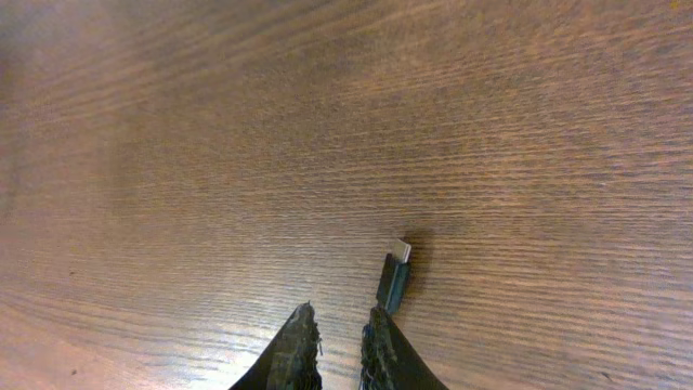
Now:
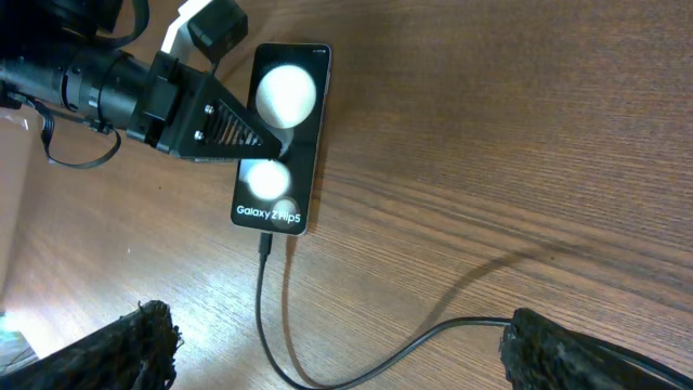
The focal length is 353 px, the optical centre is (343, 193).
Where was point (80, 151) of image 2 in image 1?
out of view
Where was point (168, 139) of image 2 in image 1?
out of view
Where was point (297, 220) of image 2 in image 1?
out of view
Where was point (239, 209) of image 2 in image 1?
out of view
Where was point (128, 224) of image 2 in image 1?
out of view
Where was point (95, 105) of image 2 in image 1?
moved
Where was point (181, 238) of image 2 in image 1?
out of view
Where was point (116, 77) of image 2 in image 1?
moved
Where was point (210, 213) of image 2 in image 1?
out of view
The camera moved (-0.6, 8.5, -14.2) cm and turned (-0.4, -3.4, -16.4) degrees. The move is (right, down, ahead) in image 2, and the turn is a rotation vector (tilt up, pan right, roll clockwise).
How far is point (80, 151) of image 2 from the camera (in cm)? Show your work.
In image 1: out of view, so can't triangulate
Depth ≈ 59.2 cm
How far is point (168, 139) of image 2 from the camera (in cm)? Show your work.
In image 1: out of view, so can't triangulate
Depth ≈ 24.8 cm
